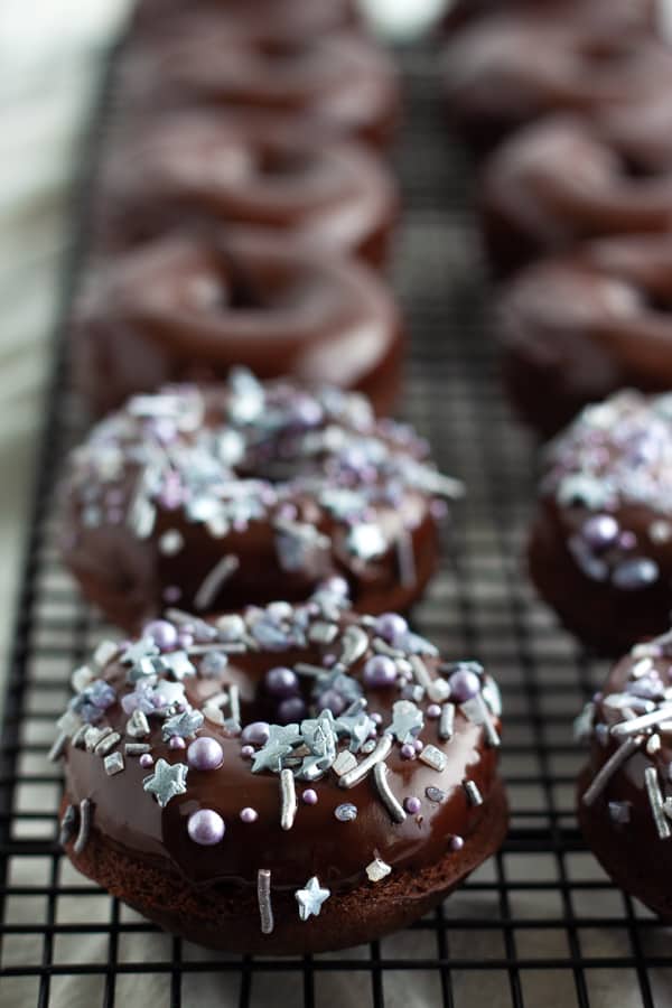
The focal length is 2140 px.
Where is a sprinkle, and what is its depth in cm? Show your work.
Pixel: (264, 901)
Endpoints: (262, 868), (267, 933)
Apparent size = sqrt((267 - 262)^2 + (933 - 868)^2) = 65 px
Real size ≈ 1.1 cm
Depth = focal length * real size / apparent size = 2140 * 1.1 / 65 = 36.2 cm
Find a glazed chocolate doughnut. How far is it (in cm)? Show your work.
Pixel: (280, 774)
Endpoints: (68, 777), (495, 774)
Apparent size = sqrt((495 - 68)^2 + (777 - 774)^2) = 427 px
Real size ≈ 7.7 cm
Depth = focal length * real size / apparent size = 2140 * 7.7 / 427 = 38.6 cm
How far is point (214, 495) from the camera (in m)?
0.457
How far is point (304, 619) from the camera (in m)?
0.419
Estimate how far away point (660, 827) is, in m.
0.384
